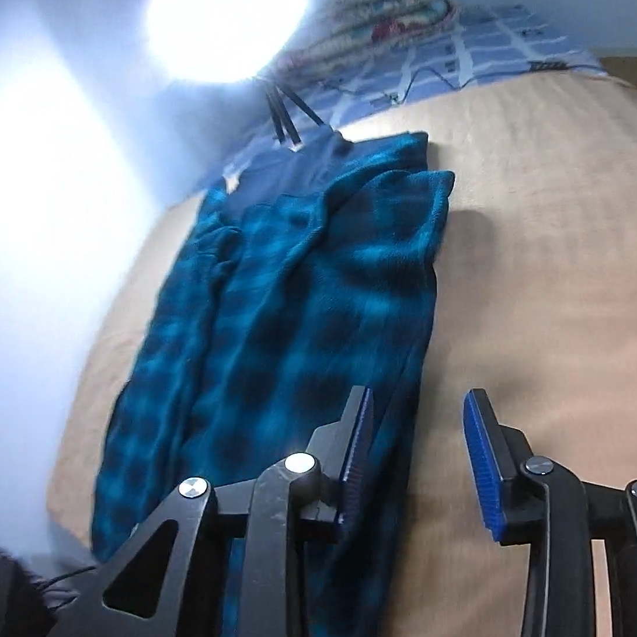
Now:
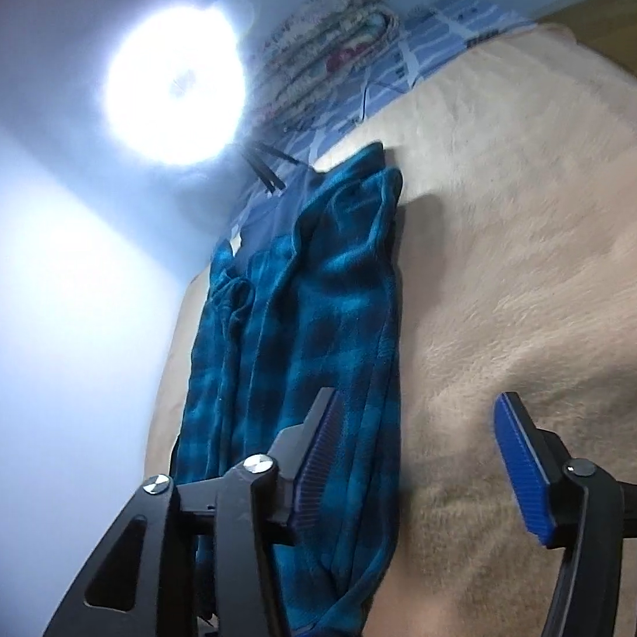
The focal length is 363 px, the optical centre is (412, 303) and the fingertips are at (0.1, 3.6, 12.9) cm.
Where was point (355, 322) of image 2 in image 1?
[379, 327]
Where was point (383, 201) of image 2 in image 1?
[436, 206]
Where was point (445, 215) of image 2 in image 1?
[495, 242]
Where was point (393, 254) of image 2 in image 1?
[434, 266]
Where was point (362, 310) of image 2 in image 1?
[389, 318]
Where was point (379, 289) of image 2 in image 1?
[414, 300]
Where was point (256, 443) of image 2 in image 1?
[229, 426]
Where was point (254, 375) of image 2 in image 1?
[243, 348]
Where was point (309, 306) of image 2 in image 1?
[324, 293]
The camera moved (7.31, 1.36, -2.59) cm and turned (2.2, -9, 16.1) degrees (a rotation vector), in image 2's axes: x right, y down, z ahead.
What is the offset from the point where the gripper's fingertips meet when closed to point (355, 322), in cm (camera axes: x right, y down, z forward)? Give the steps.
Same point in image 1: (379, 327)
Lens distortion: small
Corrected for the turn = (379, 327) rotated by (-2.2, 9, -16.1) degrees = (445, 341)
Parallax in x = 445 - 355 = 90 px
Pixels from centre = 445 - 412 = 33 px
Depth = (focal length * move right - pixels from centre * move ahead) / parallax = (363 * 7.31 - 33 * (-2.59)) / 90 = (2653.53 - (-85.47)) / 90 = 2739 / 90 = 30.4 cm
Right of the camera = (x - centre x) * depth / focal length = (355 - 412) * 30.4 / 363 = -4.8 cm
Down from the camera = (y - centre y) * depth / focal length = (322 - 303) * 30.4 / 363 = 1.6 cm
Offset = (right, down, depth) - fingertips = (-4.8, 1.6, 30.4) - (0.1, 3.6, 12.9) = (-4.9, -2.0, 17.5) cm
Would the fingertips close on that exact spot? no
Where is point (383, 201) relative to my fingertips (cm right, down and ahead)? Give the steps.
Same point in image 1: (436, 206)
Lens distortion: small
Corrected for the turn = (436, 206) rotated by (-2.2, 9, -16.1) degrees = (467, 208)
Parallax in x = 467 - 383 = 84 px
Pixels from centre = 467 - 412 = 55 px
Depth = (focal length * move right - pixels from centre * move ahead) / parallax = (363 * 7.31 - 55 * (-2.59)) / 84 = (2653.53 - (-142.45)) / 84 = 2795.98 / 84 = 33.3 cm
Right of the camera: about -2.7 cm
Down from the camera: about -9.6 cm
Offset = (right, down, depth) - fingertips = (-2.7, -9.6, 33.3) - (0.1, 3.6, 12.9) = (-2.8, -13.2, 20.4) cm
Would the fingertips close on that exact spot? no
